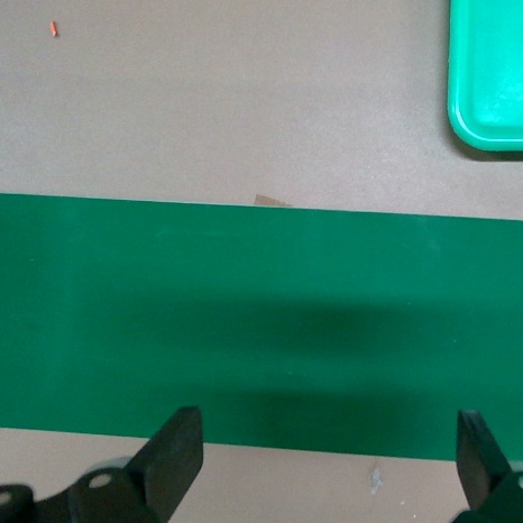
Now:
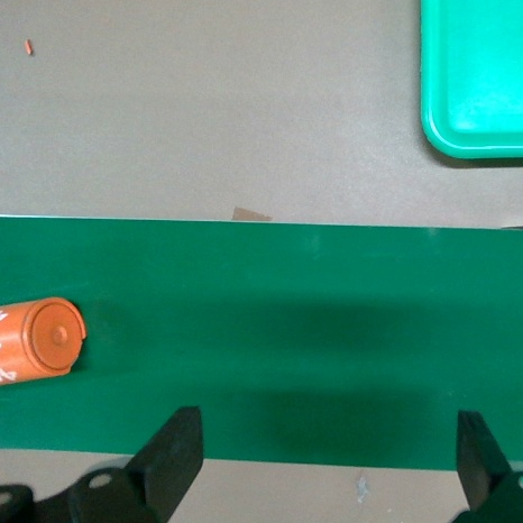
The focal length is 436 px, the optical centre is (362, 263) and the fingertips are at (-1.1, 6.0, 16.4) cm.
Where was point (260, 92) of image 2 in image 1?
[286, 80]
